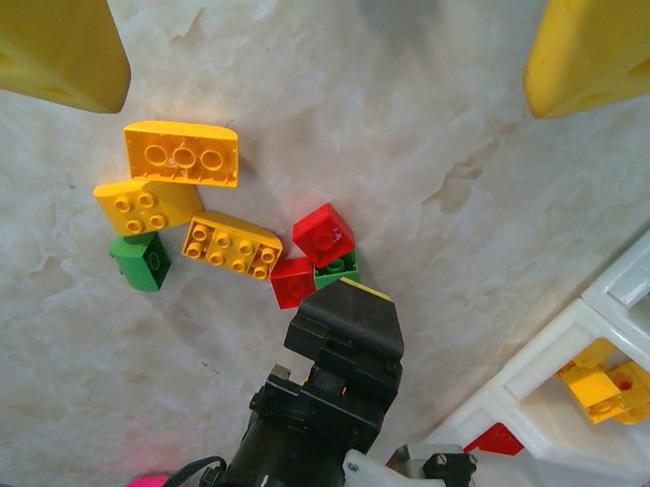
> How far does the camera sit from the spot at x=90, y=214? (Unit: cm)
27.5 cm
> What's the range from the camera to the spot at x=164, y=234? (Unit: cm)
28.8 cm
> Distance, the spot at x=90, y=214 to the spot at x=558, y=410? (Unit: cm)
42.3 cm
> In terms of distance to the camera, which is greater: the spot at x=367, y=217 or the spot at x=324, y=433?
the spot at x=367, y=217
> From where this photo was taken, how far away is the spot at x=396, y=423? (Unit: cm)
44.3 cm
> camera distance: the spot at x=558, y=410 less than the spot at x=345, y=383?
no
